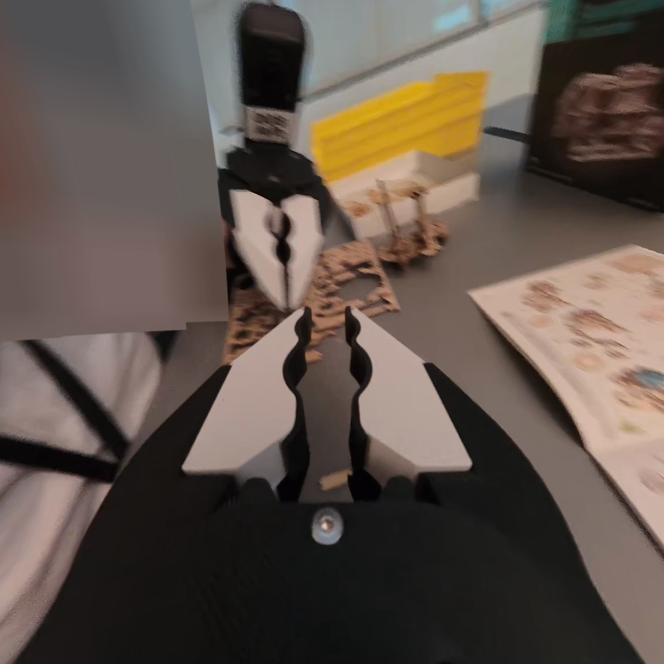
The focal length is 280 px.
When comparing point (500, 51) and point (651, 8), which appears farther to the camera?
point (500, 51)

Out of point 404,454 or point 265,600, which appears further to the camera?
point 404,454

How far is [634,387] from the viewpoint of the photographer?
0.508 feet

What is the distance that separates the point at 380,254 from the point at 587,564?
0.952 ft

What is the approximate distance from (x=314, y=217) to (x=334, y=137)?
34.0 centimetres

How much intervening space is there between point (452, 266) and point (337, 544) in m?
0.30

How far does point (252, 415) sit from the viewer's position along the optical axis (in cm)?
7.6

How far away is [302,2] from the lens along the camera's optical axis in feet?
6.61

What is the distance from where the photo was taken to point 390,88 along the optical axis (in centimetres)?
231.4

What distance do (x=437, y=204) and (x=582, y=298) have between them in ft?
0.73

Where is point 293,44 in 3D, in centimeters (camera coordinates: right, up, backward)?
(-2.3, 17.5, -16.9)

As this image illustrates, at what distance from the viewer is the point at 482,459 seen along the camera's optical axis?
0.214ft

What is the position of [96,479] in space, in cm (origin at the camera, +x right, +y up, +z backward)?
(-18.9, -11.8, -22.3)

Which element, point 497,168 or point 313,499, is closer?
point 313,499

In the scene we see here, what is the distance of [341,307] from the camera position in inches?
11.54

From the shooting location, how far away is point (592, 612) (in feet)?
0.14

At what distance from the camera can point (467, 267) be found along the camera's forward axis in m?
0.29
